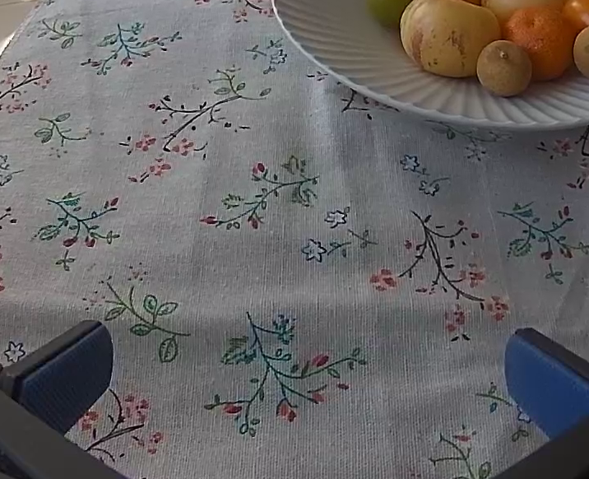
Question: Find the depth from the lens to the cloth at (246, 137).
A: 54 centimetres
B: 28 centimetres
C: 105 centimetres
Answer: B

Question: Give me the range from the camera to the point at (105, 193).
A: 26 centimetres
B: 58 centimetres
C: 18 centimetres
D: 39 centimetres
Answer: A

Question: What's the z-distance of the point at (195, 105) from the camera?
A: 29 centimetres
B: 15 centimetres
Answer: A

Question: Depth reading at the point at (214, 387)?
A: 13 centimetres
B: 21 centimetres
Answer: B

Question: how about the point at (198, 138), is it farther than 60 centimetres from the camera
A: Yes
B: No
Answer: B

